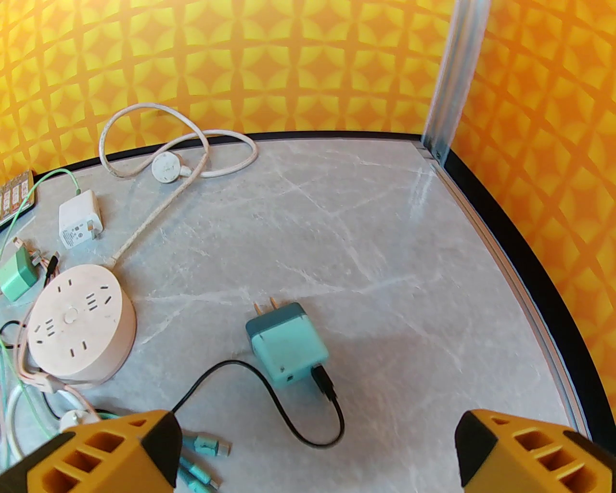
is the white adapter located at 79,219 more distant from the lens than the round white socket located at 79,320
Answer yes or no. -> yes
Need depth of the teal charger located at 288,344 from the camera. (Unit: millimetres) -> approx. 195 mm
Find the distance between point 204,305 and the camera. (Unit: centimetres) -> approx. 23.9 cm
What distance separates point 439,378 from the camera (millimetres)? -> approx. 213 mm
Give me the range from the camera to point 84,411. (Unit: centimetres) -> approx. 14.6 cm
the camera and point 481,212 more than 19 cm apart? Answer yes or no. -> yes
